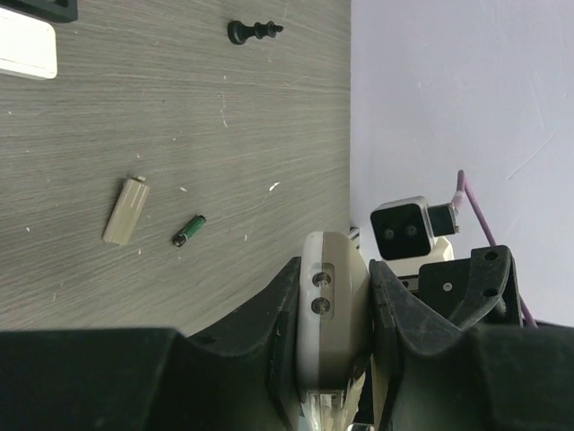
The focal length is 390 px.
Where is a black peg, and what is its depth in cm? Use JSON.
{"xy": [240, 31], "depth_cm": 43.3}
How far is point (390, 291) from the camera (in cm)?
10.4
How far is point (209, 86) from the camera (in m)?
0.414
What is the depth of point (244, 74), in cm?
46.4
